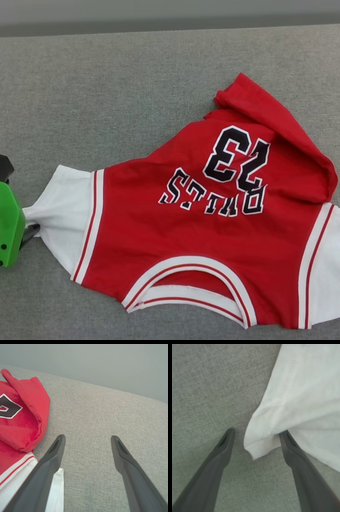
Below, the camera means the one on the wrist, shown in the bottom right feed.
1. Checking: how far is the white sleeve at pixel (313,402) from point (266,487)?
8.9 centimeters
2. Distance of point (284,505) relative to point (326,454)?
6.8 centimeters
3. What's the straight distance from point (322,423) over to point (210,418)?
9.5 centimeters
4. In terms of depth, which comes first from the camera: point (322,423) or point (284,505)?
Point (322,423)
5. Please compute the straight-line distance between point (245,440) and point (337,462).
9.2 centimeters
6. Estimate depth: the white sleeve at pixel (313,402).
9.4 centimeters
7. What's the z-distance of point (266,487) from the camera?
11.2 centimeters
8. what is distance of point (326,454) to the camera
11.0 centimeters
